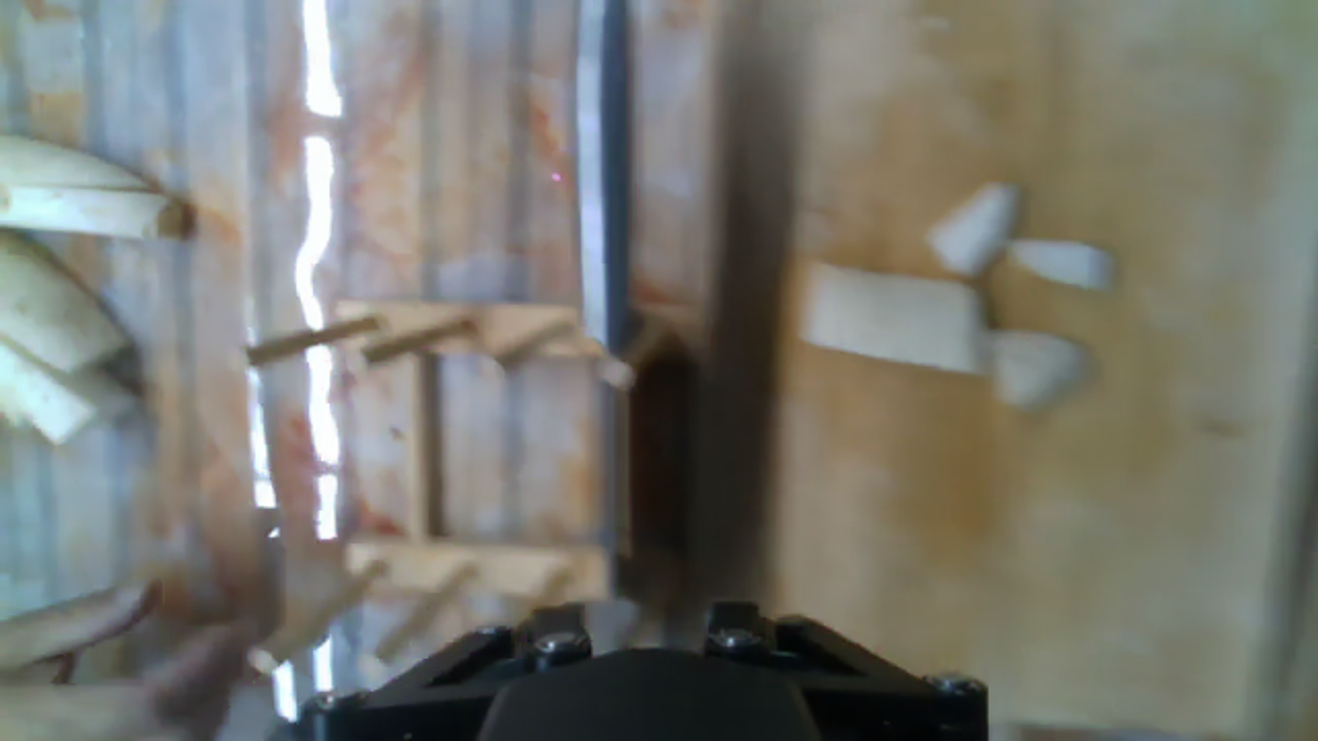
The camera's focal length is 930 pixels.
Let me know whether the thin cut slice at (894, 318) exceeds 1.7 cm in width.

Yes

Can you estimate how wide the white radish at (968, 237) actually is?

Around 2.3 cm

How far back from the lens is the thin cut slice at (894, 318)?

Around 35.3 cm

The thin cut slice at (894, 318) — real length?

Around 6.5 cm

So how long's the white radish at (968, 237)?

Around 3.6 cm

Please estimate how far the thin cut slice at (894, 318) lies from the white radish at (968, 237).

Around 4.2 cm

